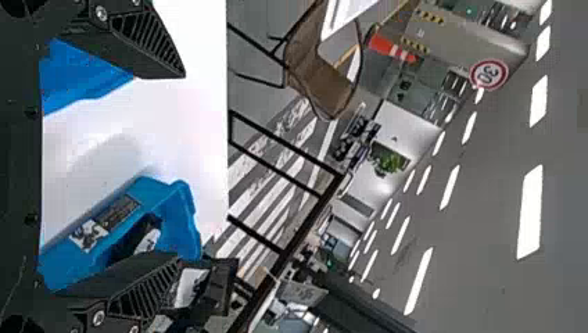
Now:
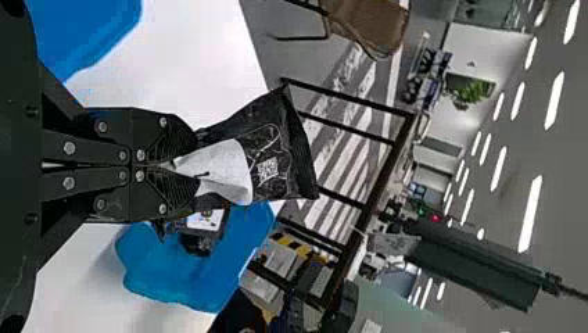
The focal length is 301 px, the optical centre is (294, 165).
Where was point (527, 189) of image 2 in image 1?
[420, 258]
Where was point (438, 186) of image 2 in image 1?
[348, 241]
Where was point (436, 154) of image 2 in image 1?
[351, 211]
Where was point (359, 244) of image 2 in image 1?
[270, 290]
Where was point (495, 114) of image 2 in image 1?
[406, 186]
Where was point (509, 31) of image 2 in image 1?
[426, 120]
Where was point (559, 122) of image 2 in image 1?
[450, 206]
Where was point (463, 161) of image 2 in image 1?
[373, 222]
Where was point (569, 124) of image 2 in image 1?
[457, 209]
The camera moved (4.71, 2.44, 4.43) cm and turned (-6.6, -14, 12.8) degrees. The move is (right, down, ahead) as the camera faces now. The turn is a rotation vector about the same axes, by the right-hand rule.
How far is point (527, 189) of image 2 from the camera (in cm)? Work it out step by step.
Match in image 1: (420, 258)
Lens distortion: small
Without the rotation = (420, 258) rotated by (6.6, 14, -12.8) degrees = (530, 190)
Shift in x = 530 − 527 = 3 px, too small to triangulate
Estimated depth ≈ 479.3 cm
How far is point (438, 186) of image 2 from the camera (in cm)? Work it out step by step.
Match in image 1: (348, 241)
Lens distortion: small
Without the rotation = (348, 241) rotated by (6.6, 14, -12.8) degrees = (440, 187)
Shift in x = 440 − 438 = 2 px, too small to triangulate
Estimated depth ≈ 946.6 cm
